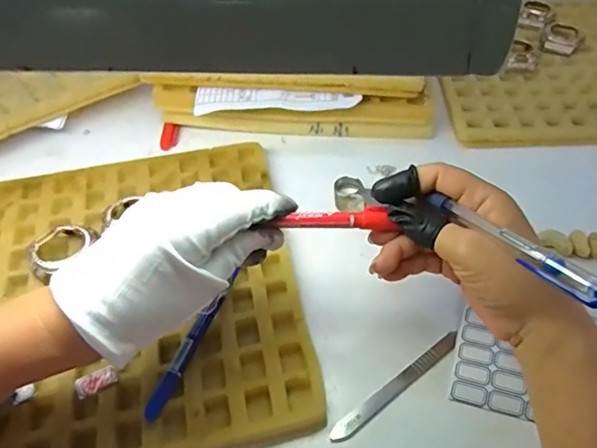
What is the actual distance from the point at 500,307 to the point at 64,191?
356 mm

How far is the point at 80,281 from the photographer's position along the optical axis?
26.5 centimetres

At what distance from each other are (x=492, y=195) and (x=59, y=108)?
39.6 cm

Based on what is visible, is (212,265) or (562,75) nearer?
(212,265)

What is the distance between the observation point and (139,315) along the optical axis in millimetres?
260

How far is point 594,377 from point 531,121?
0.299 metres

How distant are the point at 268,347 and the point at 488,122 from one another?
305 millimetres

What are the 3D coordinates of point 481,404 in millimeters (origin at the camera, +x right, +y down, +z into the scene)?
(118, 116, 313)

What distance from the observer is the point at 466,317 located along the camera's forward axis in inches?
13.60

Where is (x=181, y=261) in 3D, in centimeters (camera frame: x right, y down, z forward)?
(-5.7, 1.9, 25.8)

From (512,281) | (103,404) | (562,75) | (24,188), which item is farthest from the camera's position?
(562,75)

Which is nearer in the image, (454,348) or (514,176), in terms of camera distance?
(454,348)

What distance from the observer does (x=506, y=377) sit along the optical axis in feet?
1.041

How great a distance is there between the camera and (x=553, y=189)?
1.439ft

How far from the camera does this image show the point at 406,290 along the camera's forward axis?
0.373 metres

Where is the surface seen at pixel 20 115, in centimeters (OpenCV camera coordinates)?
(-24.5, -9.5, 48.0)

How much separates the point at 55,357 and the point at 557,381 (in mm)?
259

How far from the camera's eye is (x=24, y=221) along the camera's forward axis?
0.417 meters

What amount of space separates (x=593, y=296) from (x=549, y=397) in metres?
0.084

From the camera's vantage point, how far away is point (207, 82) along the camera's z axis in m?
0.468

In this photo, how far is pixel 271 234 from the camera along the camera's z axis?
291 millimetres

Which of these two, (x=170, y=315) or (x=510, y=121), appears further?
(x=510, y=121)

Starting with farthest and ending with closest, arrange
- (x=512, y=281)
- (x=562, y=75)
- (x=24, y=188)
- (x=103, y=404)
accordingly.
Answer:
(x=562, y=75) → (x=24, y=188) → (x=103, y=404) → (x=512, y=281)
